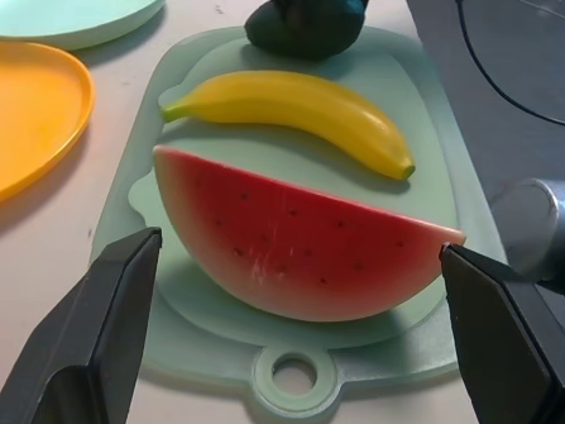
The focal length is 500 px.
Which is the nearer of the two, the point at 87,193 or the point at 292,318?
the point at 292,318

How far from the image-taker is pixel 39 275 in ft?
0.80

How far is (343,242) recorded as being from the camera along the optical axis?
189mm

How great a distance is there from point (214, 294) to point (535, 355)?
6.25 inches

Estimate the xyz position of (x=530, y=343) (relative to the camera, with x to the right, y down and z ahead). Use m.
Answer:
(0.043, 0.023, 0.088)

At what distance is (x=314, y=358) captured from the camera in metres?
0.20

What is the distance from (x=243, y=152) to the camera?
313 millimetres

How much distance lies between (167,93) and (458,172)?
0.669 ft

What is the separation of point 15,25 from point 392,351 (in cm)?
42.1

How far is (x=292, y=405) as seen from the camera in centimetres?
18.7

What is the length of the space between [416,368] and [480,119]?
5.831ft

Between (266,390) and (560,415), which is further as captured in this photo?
(266,390)

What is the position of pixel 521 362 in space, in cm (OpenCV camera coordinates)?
(4.2, 2.7, 8.9)

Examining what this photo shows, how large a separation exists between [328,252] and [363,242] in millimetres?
14

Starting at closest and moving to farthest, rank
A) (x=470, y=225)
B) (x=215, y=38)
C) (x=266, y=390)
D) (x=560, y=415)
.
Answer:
(x=560, y=415)
(x=266, y=390)
(x=470, y=225)
(x=215, y=38)

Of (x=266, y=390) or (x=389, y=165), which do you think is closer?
(x=266, y=390)

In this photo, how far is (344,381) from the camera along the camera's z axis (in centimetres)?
19.5

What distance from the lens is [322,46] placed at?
1.211 ft

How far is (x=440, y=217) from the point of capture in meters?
0.27

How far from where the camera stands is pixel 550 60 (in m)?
2.06

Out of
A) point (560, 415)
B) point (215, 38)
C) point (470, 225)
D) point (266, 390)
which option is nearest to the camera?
point (560, 415)

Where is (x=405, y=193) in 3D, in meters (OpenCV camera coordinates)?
(0.068, -0.010, 0.283)

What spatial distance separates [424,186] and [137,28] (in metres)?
0.29
